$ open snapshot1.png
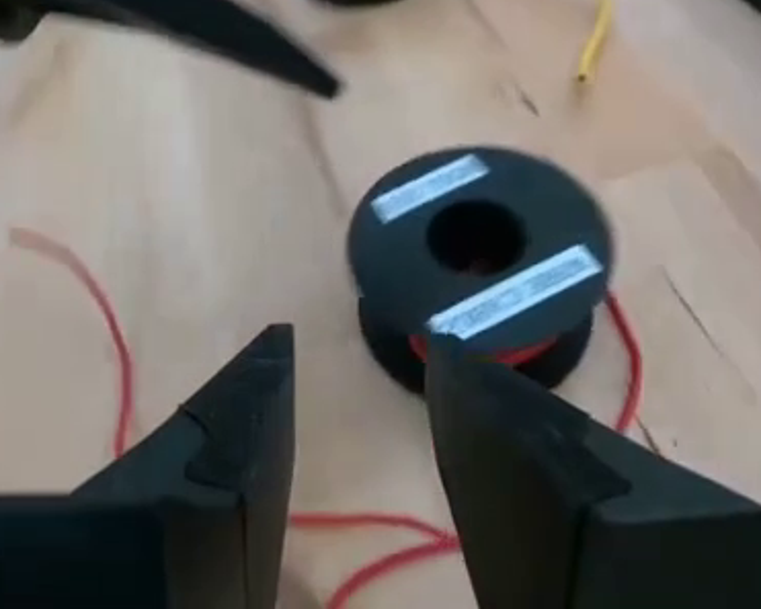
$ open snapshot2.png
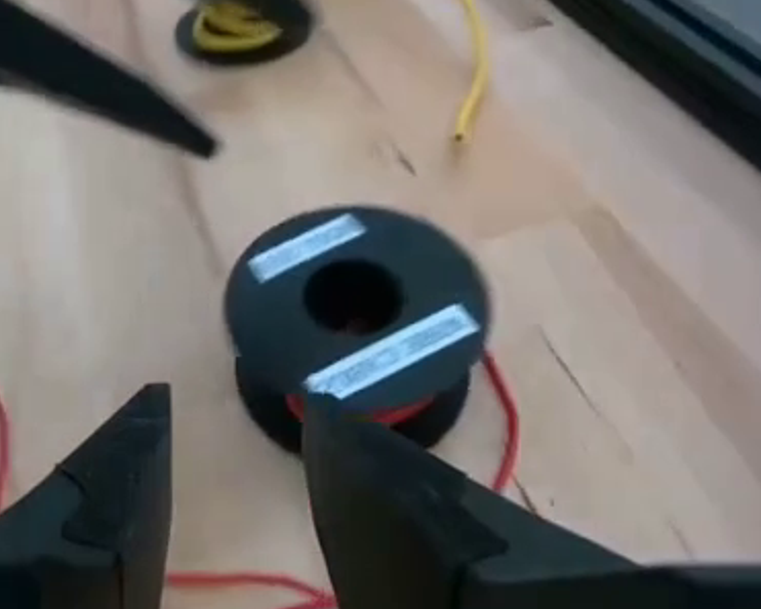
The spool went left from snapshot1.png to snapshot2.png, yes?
yes
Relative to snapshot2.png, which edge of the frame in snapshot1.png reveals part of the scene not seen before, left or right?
left
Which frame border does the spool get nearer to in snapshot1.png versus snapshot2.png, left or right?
right
